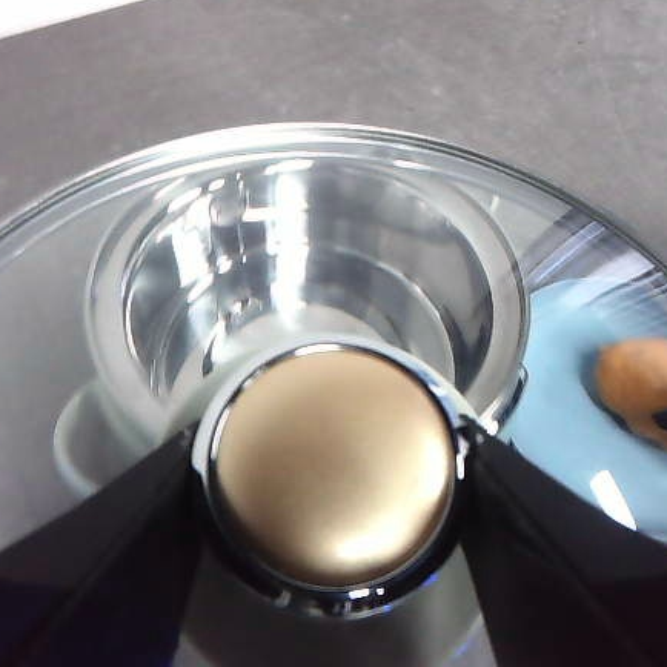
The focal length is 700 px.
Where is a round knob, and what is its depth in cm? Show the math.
Position in the image: (338, 460)
Edges: (215, 467), (454, 467)
Size in the image = 454 - 215 = 239 px
True size ≈ 3.6 cm
Distance from the camera = focal length * true size / size in the image = 700 * 3.6 / 239 = 10.5 cm
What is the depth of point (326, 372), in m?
0.11
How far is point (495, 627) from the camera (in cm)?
10.5
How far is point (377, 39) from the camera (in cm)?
74.1
